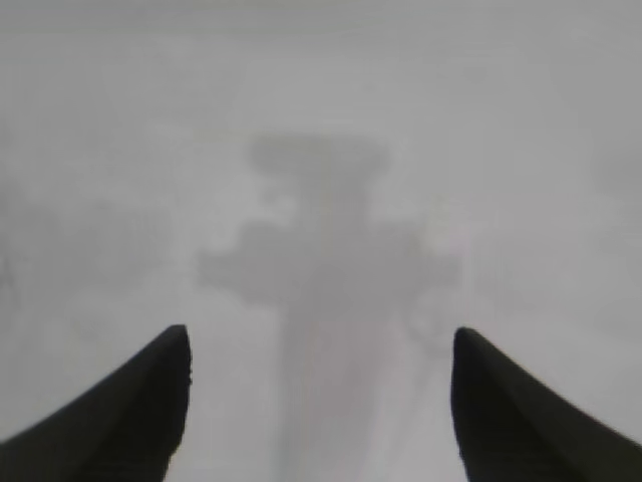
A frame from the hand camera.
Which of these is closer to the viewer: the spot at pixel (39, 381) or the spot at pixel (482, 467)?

That's the spot at pixel (482, 467).

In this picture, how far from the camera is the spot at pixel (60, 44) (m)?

Maybe 0.319 m.

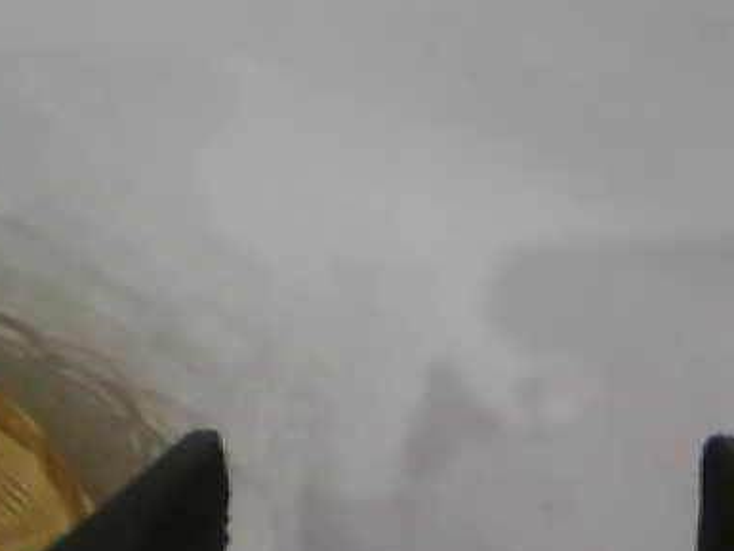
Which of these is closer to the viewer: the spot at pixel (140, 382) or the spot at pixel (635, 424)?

That's the spot at pixel (635, 424).

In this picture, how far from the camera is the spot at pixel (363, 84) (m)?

Maybe 0.257 m.

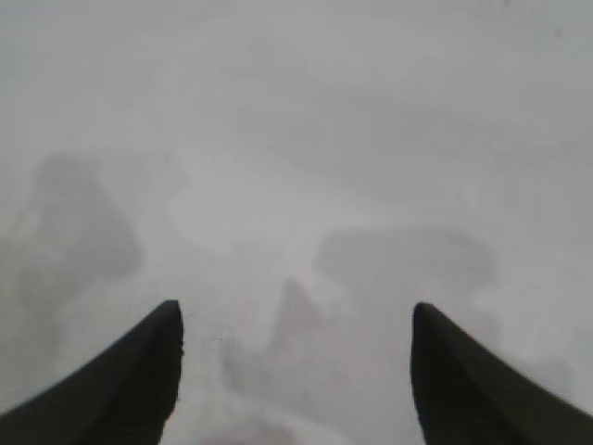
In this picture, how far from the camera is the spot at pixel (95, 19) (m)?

Maybe 0.312 m.

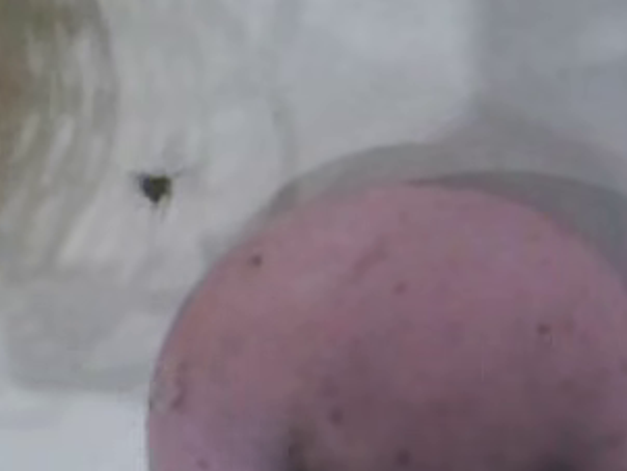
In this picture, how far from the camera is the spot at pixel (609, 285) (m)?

Maybe 0.119 m.

